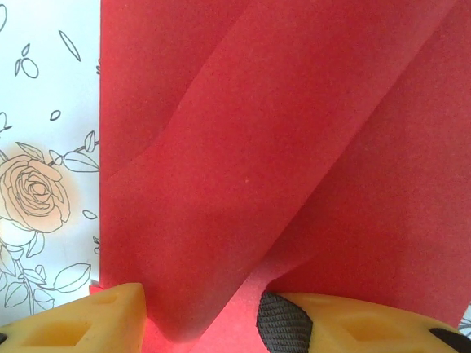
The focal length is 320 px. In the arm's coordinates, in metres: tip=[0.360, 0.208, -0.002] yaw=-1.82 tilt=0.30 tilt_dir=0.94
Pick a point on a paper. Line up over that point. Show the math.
Paper: pixel (275, 125)
Where the gripper would land: (216, 295)
Offset right in the picture ≈ 0.015 m
Offset up in the picture ≈ 0.051 m
Picture right, in the arm's axes = (cos(yaw), sin(yaw)) = (cos(-1.82), sin(-1.82)) = (-0.247, -0.969)
Picture up, in the arm's axes = (-sin(yaw), cos(yaw)) = (0.969, -0.247)
Move = offset right × picture right + offset up × picture up = 0.015 × (-0.247, -0.969) + 0.051 × (0.969, -0.247) = (0.046, -0.027) m
Goal = tip + move = (0.360, 0.208) + (0.046, -0.027) = (0.406, 0.181) m
Distance to move = √(0.046² + (-0.027)²) = 0.053 m
Lined up before moving (within 0.02 m)? 0.053 ≥ 0.02, so no
